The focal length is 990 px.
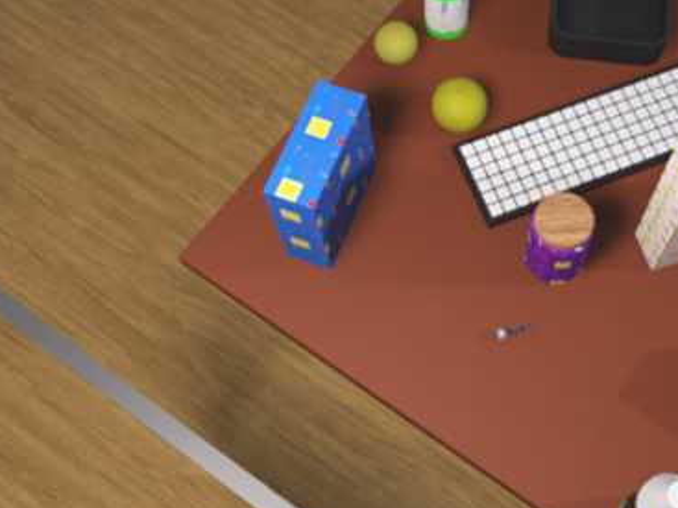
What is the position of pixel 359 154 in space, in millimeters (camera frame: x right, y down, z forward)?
(25, -124, 1238)

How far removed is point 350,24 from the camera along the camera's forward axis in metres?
2.515

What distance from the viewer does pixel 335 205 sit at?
3.979ft

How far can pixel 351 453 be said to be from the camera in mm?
2123

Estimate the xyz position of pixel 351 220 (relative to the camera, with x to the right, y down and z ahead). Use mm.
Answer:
(18, -44, 1323)

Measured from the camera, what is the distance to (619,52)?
1.355 meters

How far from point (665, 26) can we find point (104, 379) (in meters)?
0.881

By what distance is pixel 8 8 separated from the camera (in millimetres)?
2621

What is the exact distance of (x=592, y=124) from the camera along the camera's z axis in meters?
1.333

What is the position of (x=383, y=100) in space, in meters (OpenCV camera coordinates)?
(0.062, -0.216, 1.393)

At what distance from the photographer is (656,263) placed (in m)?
1.239

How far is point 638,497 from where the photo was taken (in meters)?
1.044

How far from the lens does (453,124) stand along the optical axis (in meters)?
1.320
